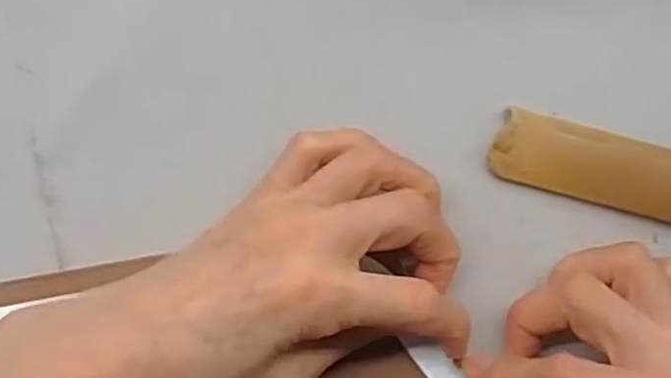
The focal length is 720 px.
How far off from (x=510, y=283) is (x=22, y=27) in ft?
0.717

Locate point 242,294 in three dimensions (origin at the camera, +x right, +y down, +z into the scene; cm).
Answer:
(-2.8, 3.4, 24.3)

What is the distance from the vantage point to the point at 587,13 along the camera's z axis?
0.303m

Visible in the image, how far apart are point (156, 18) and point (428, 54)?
0.367ft

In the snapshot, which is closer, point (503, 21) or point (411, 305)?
point (411, 305)

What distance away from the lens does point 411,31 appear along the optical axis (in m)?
0.312

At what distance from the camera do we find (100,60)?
30.5 cm

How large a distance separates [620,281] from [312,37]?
0.526 feet

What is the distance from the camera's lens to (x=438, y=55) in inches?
12.29

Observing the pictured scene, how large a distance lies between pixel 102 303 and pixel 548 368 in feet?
0.504

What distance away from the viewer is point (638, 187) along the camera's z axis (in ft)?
0.941

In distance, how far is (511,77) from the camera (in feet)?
1.014

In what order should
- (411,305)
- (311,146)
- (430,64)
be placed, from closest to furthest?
(411,305)
(311,146)
(430,64)

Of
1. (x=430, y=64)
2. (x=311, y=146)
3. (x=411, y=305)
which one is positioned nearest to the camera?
(x=411, y=305)

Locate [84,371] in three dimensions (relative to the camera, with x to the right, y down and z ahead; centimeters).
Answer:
(-7.4, 5.5, 24.1)

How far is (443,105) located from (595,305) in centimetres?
11.0

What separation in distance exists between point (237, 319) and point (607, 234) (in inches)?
6.10

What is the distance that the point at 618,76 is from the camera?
30.5 cm

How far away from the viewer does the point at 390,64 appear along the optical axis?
0.312m

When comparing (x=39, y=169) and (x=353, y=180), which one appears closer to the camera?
(x=353, y=180)

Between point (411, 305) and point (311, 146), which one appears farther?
point (311, 146)

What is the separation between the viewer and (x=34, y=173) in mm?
303

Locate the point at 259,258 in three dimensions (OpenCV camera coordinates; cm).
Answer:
(-2.3, 2.3, 24.9)
